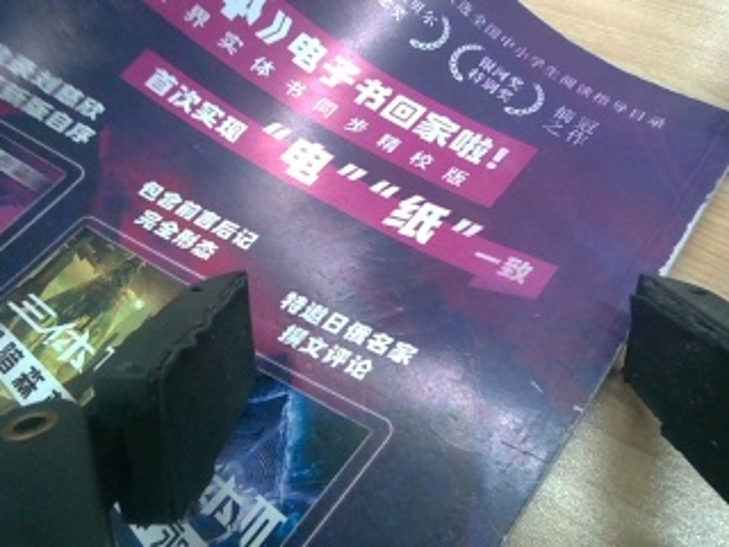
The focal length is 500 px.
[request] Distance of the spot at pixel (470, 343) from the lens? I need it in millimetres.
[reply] ~103 mm
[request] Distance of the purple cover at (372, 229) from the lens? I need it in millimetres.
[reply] ~120 mm
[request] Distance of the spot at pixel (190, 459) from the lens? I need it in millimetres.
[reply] ~65 mm
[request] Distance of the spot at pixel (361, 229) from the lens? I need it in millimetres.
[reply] ~120 mm
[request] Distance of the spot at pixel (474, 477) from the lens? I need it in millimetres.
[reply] ~91 mm
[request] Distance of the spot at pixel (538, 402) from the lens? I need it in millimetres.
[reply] ~97 mm
